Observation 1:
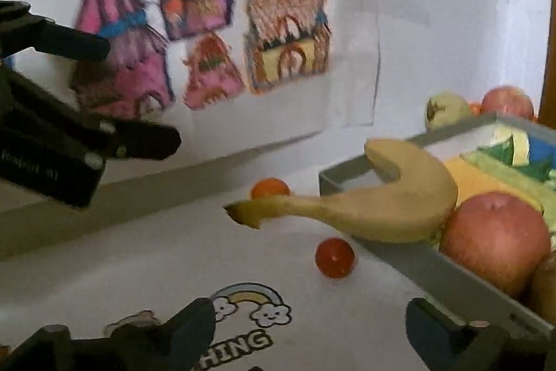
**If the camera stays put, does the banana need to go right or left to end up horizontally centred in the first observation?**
left

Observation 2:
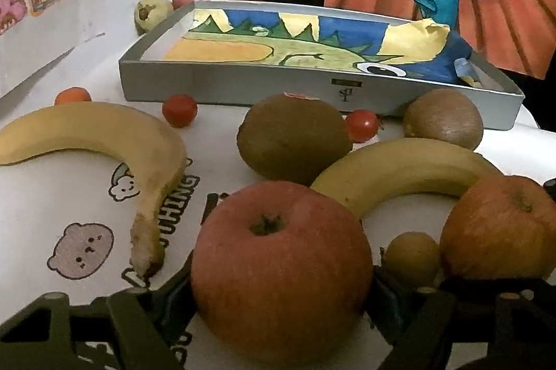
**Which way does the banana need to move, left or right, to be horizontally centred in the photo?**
right

